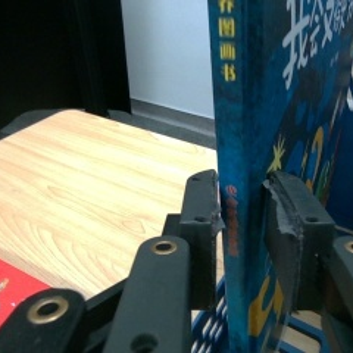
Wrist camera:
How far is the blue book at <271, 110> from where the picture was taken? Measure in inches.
3.5 in.
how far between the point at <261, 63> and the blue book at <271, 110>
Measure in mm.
Around 17 mm.
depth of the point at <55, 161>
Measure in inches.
About 18.8 in.
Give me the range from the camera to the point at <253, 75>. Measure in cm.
Somewhere near 7.5 cm.
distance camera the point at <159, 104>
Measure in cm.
Its depth is about 183.3 cm.
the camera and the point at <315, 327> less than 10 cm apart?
no
